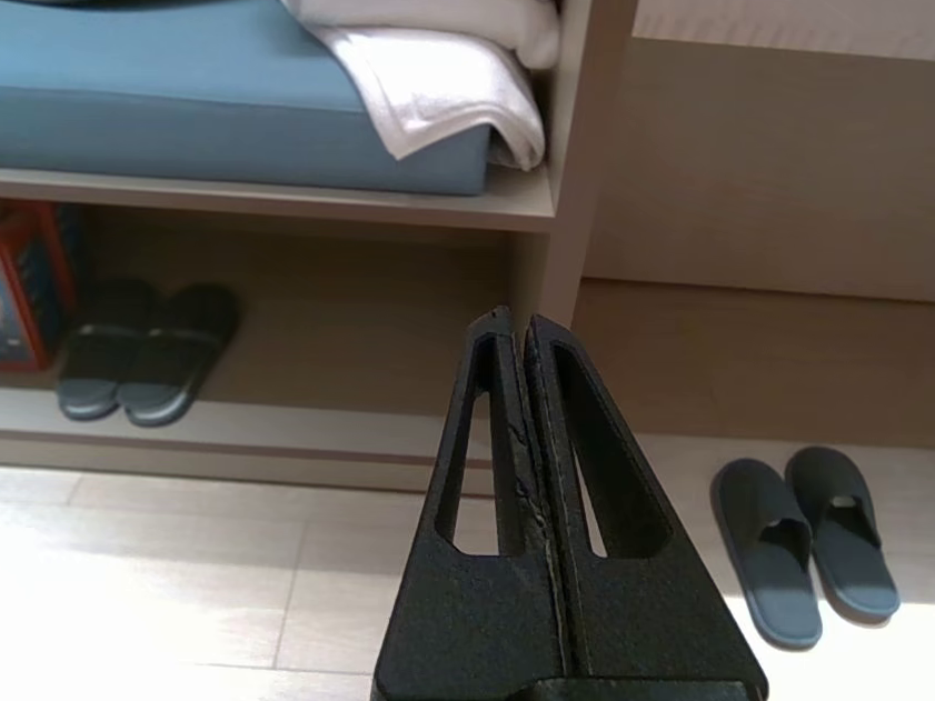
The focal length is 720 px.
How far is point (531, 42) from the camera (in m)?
0.736
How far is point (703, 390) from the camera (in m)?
1.136
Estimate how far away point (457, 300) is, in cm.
114.7
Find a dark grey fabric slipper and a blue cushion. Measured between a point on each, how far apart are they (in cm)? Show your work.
Dark grey fabric slipper: at (765, 529), depth ≈ 89.3 cm
Blue cushion: at (172, 82), depth ≈ 66.0 cm
Gap in the image plane ≈ 79.8 cm
Depth gap = 89.3 - 66.0 = 23.3 cm
Distance = √(gap in the image plane² + depth gap²) = √(79.8² + 23.3²) = 83.1 cm
